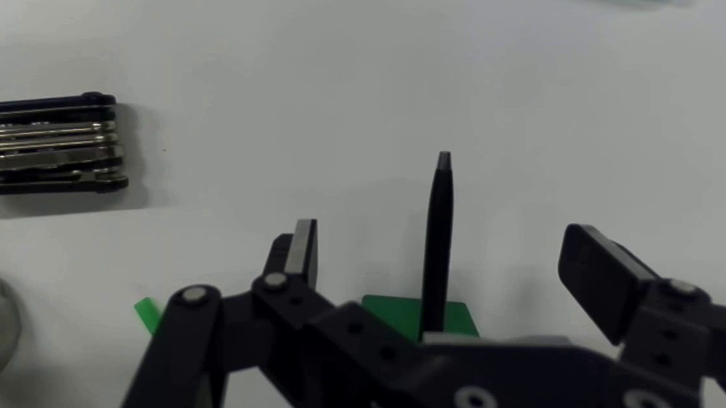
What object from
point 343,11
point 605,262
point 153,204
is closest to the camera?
point 605,262

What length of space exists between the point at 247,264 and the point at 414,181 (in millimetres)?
92

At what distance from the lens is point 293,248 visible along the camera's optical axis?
139 millimetres

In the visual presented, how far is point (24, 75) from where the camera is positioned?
0.678 ft

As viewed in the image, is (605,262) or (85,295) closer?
(605,262)

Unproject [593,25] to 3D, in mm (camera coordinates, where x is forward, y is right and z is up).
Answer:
(193, 98, 76)

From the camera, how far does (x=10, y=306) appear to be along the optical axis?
0.224m

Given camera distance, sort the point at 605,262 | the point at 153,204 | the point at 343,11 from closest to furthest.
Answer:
the point at 605,262, the point at 343,11, the point at 153,204

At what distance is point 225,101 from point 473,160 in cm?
11.9

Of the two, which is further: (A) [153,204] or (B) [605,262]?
(A) [153,204]

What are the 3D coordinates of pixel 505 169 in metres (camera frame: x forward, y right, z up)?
(0.206, 0.065, 0.016)

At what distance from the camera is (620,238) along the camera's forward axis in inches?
8.27

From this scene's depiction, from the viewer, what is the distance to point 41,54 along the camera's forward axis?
20.4 centimetres

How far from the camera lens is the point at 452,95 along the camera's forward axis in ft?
0.658

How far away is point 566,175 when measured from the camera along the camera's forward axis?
0.674ft

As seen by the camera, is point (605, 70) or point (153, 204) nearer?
point (605, 70)

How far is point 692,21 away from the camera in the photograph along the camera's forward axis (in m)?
0.191

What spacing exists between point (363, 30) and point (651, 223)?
156 millimetres

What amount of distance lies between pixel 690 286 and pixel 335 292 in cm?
14.4

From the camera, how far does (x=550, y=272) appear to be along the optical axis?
0.704 ft

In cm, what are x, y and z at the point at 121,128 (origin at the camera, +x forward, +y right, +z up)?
(21.0, -11.7, 3.6)

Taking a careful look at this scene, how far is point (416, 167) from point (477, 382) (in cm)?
14.0

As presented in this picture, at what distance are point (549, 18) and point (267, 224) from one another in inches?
6.18
